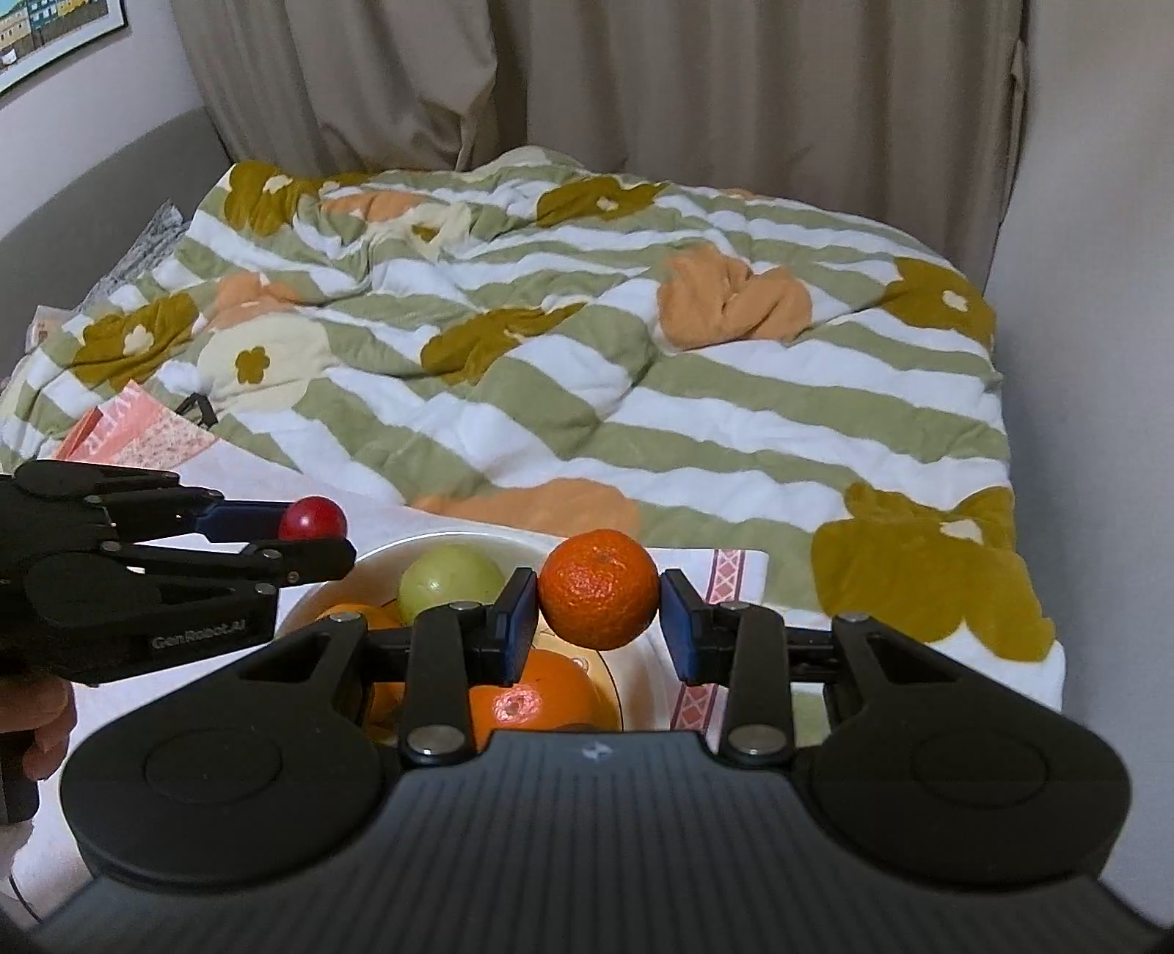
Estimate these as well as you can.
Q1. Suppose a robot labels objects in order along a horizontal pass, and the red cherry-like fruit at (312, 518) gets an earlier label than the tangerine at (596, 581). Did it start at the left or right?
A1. left

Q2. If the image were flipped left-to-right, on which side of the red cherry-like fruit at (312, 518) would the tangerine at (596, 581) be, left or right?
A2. left

